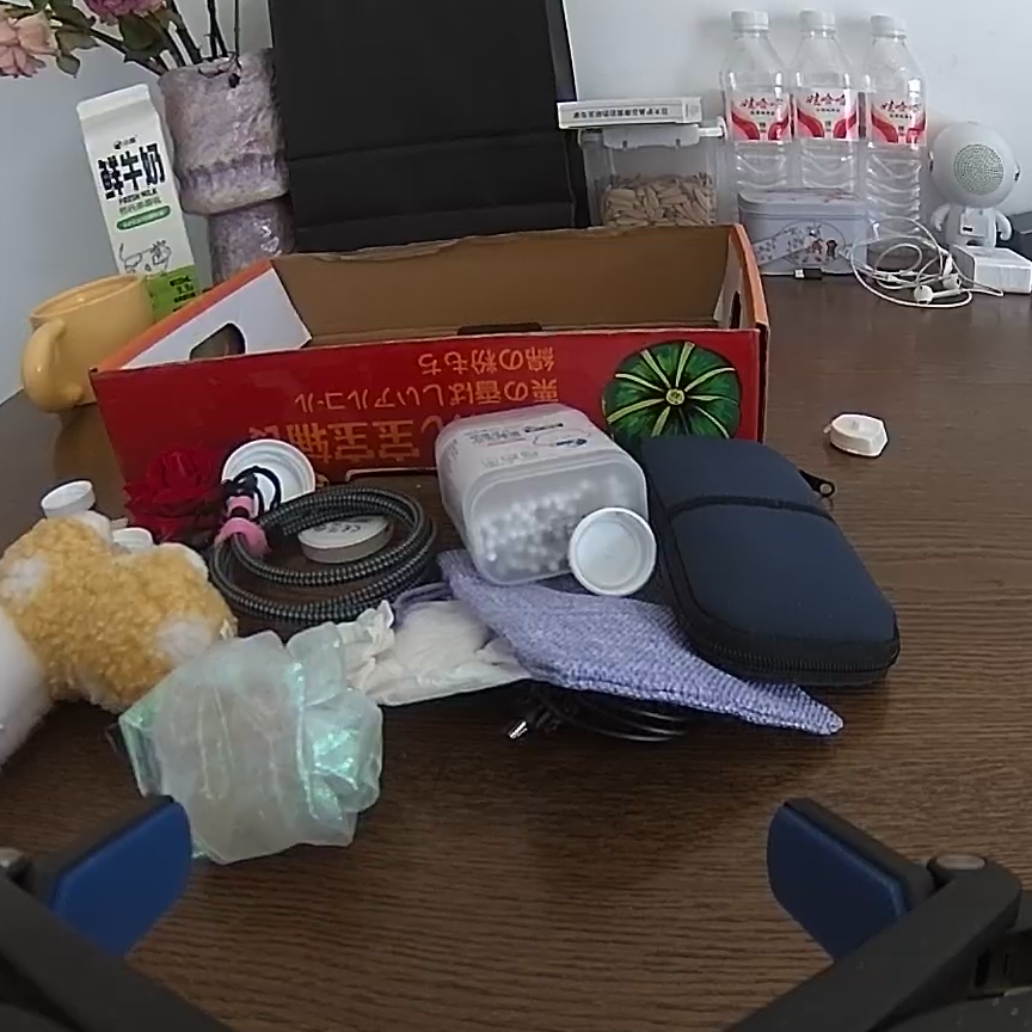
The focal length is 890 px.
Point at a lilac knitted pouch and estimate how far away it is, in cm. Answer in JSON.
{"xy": [576, 640], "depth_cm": 23.4}
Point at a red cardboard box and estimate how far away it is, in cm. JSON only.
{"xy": [357, 355], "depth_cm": 37.3}
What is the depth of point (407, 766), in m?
0.26
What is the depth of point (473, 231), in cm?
71.3
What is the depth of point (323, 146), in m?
0.70
